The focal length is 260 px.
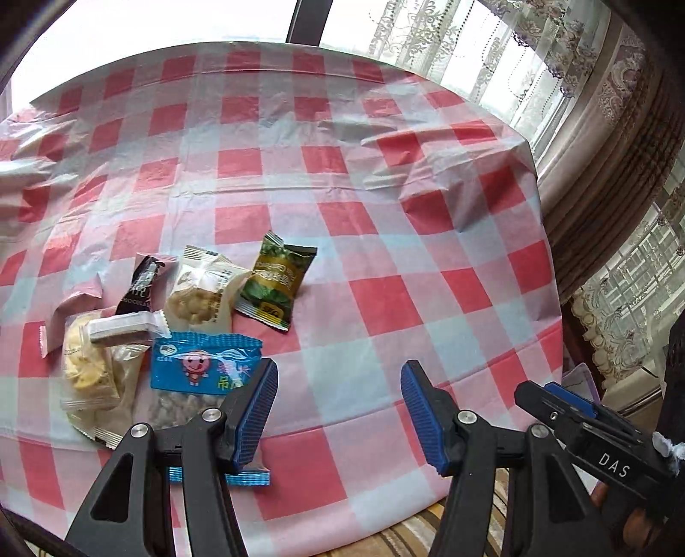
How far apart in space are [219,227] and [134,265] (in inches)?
3.62

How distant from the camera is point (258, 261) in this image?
0.206 meters

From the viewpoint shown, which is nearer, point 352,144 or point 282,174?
point 282,174

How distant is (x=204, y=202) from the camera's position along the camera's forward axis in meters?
0.245

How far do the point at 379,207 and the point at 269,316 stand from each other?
0.198m

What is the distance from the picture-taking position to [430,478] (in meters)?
0.153

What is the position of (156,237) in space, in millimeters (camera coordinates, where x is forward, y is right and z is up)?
(207, -175, 56)

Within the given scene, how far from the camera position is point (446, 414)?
7.6 cm

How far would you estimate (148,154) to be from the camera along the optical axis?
0.253 metres

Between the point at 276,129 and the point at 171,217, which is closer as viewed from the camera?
the point at 171,217

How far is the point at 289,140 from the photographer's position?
31.8 cm

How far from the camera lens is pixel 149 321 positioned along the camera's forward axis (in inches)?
5.66

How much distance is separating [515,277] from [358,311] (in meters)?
0.222

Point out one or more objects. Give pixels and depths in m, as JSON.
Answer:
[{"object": "pale biscuit packet", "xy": [201, 287], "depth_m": 0.171}, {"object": "checked tablecloth", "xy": [385, 266], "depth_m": 0.257}]

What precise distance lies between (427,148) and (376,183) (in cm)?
9.3

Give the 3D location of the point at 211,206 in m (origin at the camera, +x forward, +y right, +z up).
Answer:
(0.245, -0.133, 0.095)

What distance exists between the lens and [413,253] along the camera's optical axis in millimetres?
280

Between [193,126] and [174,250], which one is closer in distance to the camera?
[174,250]
